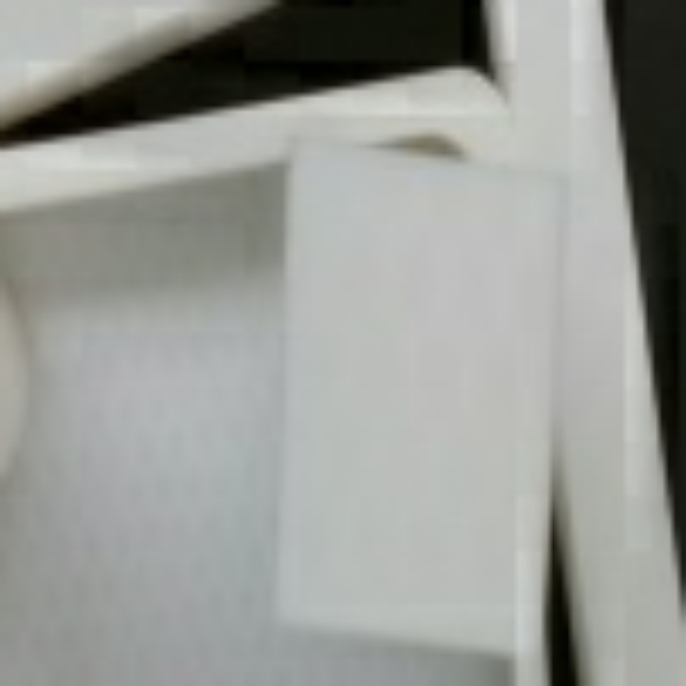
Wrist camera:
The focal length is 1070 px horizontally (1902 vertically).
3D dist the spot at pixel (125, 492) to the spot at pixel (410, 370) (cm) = 14.3
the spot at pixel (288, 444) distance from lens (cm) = 12.0
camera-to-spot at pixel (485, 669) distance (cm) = 24.6
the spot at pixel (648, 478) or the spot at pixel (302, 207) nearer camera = spot at pixel (302, 207)
